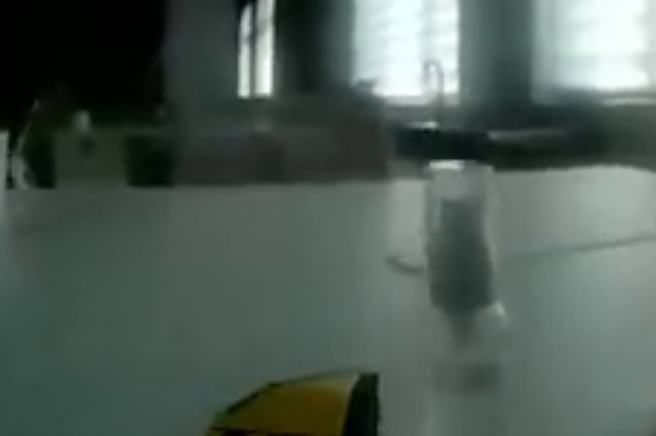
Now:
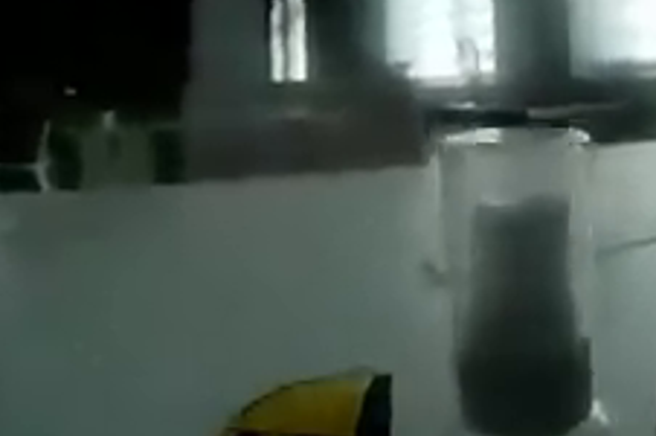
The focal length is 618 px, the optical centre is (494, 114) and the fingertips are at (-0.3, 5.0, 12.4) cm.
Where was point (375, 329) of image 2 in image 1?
[353, 338]
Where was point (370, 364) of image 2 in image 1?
[354, 365]
